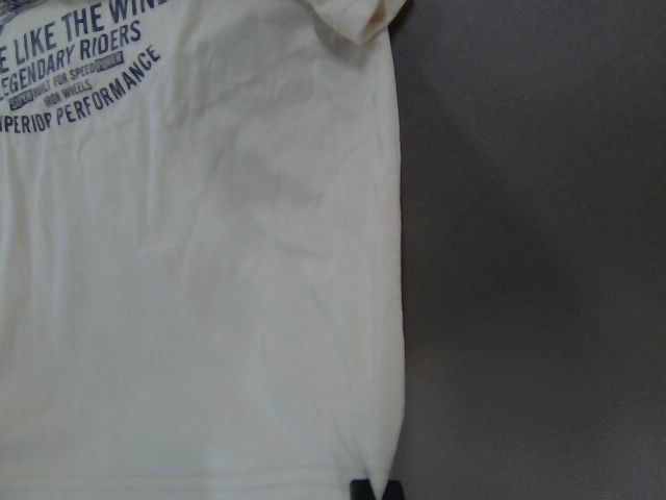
[request] How far is the surface at (x=409, y=408) away from the surface at (x=590, y=99)?
[reply] ~16.6 centimetres
[request] From where this photo was taken, how far away is the surface at (x=443, y=451)?
[reply] ~23.8 centimetres
[request] Estimate the camera's range to the surface at (x=617, y=48).
[reply] ~20.3 centimetres
[request] What's the distance to the surface at (x=641, y=419) from the camera position?
[reply] ~21.1 centimetres
[request] Can you tell if the surface at (x=409, y=408) is closer to the camera than the surface at (x=590, y=99)?
[reply] no
